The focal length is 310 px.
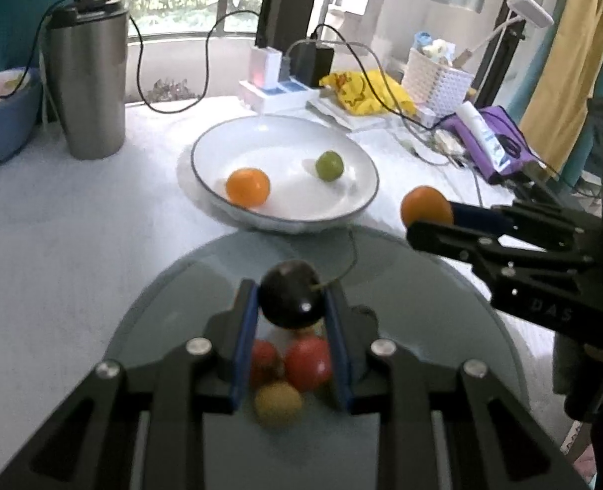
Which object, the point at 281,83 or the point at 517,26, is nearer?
the point at 281,83

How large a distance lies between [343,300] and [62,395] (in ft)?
0.563

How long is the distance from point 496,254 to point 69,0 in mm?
383

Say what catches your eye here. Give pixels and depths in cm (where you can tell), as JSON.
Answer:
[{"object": "dark plum", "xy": [290, 292], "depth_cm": 11.4}, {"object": "grey glass turntable", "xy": [414, 292]}]

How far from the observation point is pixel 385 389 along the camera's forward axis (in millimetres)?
70

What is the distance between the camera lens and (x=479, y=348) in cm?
21.0

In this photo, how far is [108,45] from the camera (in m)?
0.185

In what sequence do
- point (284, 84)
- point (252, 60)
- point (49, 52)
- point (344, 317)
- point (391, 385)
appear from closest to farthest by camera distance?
point (391, 385) < point (344, 317) < point (49, 52) < point (252, 60) < point (284, 84)

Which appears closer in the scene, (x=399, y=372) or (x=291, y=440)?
(x=399, y=372)

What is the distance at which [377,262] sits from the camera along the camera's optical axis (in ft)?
0.823

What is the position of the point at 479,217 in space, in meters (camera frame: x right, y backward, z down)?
(0.115, -0.173, -0.015)

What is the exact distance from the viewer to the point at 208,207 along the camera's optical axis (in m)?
0.255

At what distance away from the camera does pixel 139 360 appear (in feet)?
0.510

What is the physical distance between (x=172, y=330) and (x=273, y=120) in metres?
0.253

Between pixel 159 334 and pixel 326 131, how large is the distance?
0.271 metres

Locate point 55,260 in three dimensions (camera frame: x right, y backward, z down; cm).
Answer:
(-18.6, -17.7, 1.8)

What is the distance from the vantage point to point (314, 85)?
0.419 m

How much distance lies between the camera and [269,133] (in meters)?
0.326
